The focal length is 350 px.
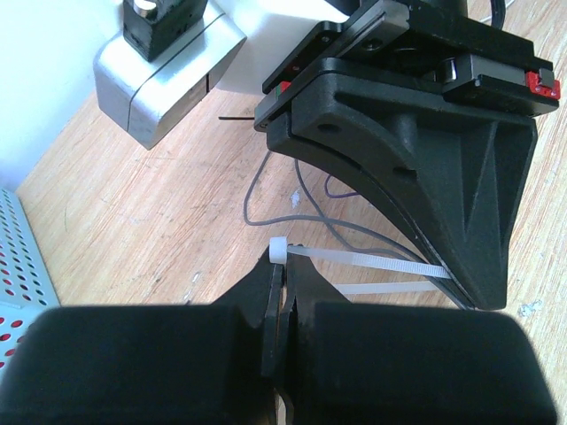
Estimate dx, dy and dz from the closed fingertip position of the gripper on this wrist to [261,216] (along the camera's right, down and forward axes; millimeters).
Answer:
(-12, -16, 139)

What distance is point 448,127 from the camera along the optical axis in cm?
11.5

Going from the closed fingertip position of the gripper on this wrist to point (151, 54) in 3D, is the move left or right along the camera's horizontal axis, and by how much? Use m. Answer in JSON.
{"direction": "left", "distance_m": 0.025}

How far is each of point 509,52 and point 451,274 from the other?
0.254 ft

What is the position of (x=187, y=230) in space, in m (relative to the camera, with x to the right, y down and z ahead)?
(-0.088, 0.015, 0.317)

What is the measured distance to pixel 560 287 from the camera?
181 mm

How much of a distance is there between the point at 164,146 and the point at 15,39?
1.080 ft

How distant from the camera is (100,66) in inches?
3.30

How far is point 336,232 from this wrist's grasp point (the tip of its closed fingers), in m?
0.111

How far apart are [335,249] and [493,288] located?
12.3cm

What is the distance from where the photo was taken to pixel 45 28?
52.7cm

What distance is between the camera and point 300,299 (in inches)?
3.33

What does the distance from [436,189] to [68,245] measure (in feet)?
1.311

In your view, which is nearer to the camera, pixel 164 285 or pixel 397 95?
pixel 397 95

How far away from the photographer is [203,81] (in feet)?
0.300

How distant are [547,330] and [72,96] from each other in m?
0.686

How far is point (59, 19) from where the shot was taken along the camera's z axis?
537mm

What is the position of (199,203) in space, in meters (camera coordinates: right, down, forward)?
(-0.079, -0.010, 0.327)

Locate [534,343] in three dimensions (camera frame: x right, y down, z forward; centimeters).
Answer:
(12.8, 6.6, 17.4)

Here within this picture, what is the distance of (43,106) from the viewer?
21.74 inches

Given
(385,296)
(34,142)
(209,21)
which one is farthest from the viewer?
(34,142)

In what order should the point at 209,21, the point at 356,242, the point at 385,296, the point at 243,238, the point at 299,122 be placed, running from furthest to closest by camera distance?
the point at 243,238 > the point at 356,242 > the point at 385,296 > the point at 299,122 > the point at 209,21

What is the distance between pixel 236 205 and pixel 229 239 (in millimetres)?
32

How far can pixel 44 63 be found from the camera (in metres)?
0.537

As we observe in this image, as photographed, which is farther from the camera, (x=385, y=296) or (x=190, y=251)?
(x=190, y=251)

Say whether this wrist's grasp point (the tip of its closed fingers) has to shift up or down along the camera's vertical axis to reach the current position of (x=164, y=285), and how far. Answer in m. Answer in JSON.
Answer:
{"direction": "down", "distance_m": 0.044}

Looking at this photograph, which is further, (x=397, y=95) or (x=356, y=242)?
(x=356, y=242)
